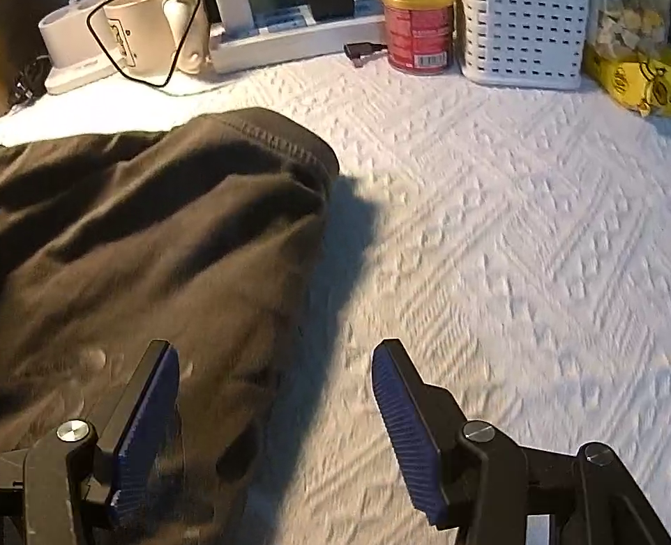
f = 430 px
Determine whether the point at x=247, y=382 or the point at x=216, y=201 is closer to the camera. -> the point at x=247, y=382
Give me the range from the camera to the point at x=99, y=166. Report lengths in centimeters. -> roughly 20.4 centimeters
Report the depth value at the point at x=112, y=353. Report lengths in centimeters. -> roughly 16.7 centimeters
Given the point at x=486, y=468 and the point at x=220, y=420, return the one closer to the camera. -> the point at x=486, y=468
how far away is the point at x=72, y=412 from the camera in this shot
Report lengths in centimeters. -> roughly 14.6 centimeters
